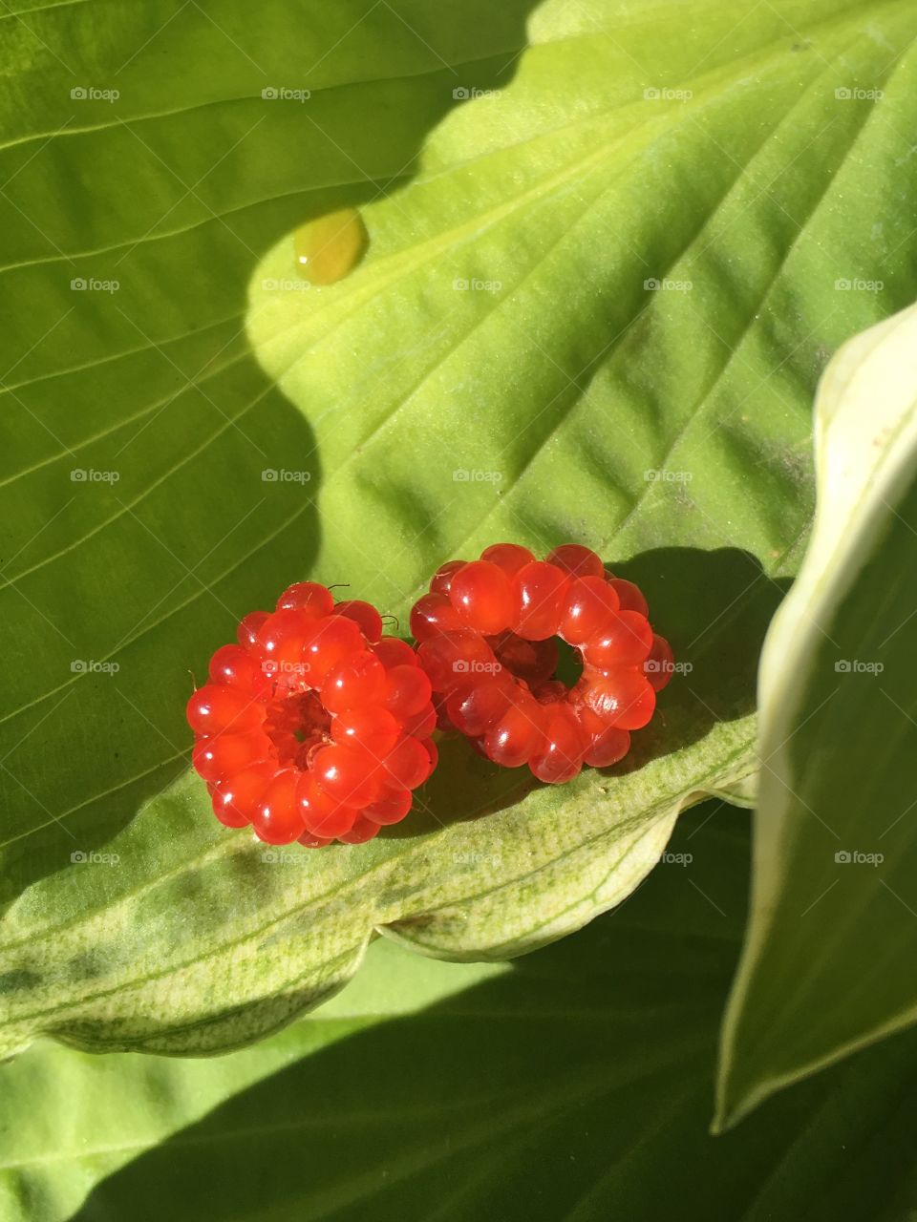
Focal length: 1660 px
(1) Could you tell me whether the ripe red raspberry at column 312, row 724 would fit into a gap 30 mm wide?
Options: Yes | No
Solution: Yes
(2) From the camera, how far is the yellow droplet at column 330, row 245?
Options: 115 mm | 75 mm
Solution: 115 mm
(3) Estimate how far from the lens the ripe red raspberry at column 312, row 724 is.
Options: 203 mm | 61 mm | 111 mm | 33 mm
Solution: 111 mm
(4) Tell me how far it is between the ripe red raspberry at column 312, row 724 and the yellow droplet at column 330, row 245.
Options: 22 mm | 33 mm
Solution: 33 mm
